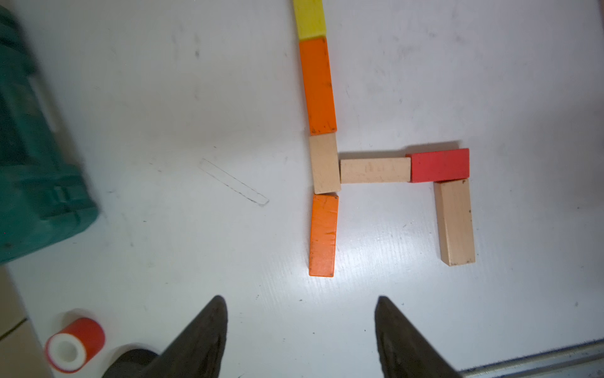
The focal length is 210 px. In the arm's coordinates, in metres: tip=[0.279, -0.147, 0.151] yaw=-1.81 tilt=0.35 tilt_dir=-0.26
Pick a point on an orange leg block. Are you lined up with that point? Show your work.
Orange leg block: at (323, 235)
Spot straight below the gripper: (299, 217)
Offset right in the picture: about 0.027 m
Offset up in the picture: about -0.016 m
Picture right, in the arm's axes = (cos(yaw), sin(yaw)) = (cos(-1.81), sin(-1.81)) = (-0.237, -0.972)
Picture up, in the arm's axes = (-sin(yaw), cos(yaw)) = (0.972, -0.237)
Move = offset right * picture right + offset up * picture up = 0.027 * (-0.237, -0.972) + (-0.016) * (0.972, -0.237) = (-0.022, -0.022) m
Goal = tip + move = (0.279, -0.147) + (-0.022, -0.022) = (0.257, -0.169) m
Length of the move = sqrt((-0.022)^2 + (-0.022)^2) = 0.031 m
Lined up (within 0.02 m)? 0.031 >= 0.02, so no
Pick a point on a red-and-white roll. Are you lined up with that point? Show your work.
Red-and-white roll: at (75, 343)
Spot straight below the gripper: (299, 217)
Offset right in the picture: about -0.265 m
Offset up in the picture: about -0.137 m
Picture right, in the arm's axes = (cos(yaw), sin(yaw)) = (cos(-1.81), sin(-1.81)) = (-0.237, -0.972)
Picture up, in the arm's axes = (-sin(yaw), cos(yaw)) = (0.972, -0.237)
Move = offset right * picture right + offset up * picture up = -0.265 * (-0.237, -0.972) + (-0.137) * (0.972, -0.237) = (-0.070, 0.290) m
Goal = tip + move = (0.279, -0.147) + (-0.070, 0.290) = (0.209, 0.143) m
Length of the move = sqrt((-0.070)^2 + 0.290^2) = 0.298 m
Lined up (within 0.02 m)? 0.298 >= 0.02, so no
